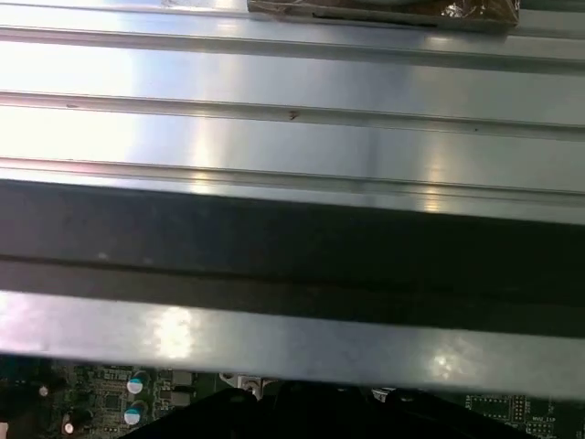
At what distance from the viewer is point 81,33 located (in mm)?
211

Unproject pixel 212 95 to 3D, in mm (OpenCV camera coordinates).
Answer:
(-47, -77, 217)

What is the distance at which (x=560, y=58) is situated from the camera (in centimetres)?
21.7

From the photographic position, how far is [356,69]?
220 mm

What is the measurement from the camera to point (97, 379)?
0.187 meters

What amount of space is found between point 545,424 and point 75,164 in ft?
0.970

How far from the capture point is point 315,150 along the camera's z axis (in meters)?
0.219

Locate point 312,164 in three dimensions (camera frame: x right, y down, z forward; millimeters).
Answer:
(13, -36, 218)

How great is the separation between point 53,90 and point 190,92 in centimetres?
7.9

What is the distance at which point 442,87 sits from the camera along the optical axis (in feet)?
0.717

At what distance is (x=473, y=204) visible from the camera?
0.219 metres

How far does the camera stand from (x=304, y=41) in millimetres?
220

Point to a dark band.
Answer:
[293,256]

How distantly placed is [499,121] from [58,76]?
263 millimetres

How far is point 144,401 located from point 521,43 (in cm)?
29.8
